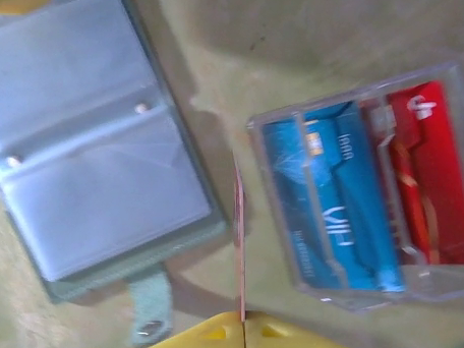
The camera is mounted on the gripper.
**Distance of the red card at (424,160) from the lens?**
179 mm.

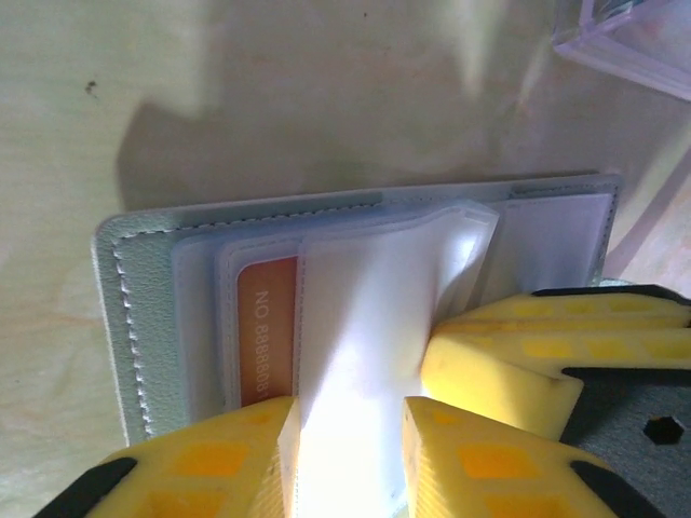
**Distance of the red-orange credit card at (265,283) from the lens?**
78 mm.

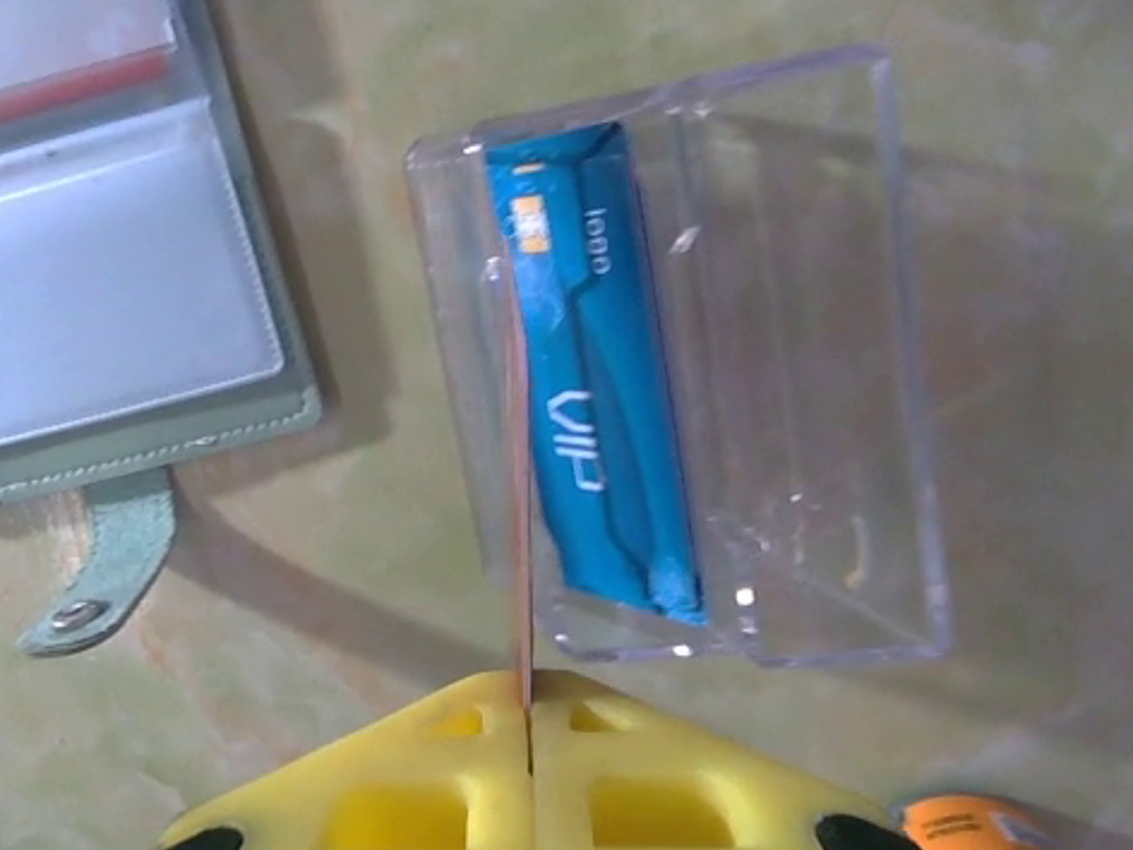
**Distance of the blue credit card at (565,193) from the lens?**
170 mm.

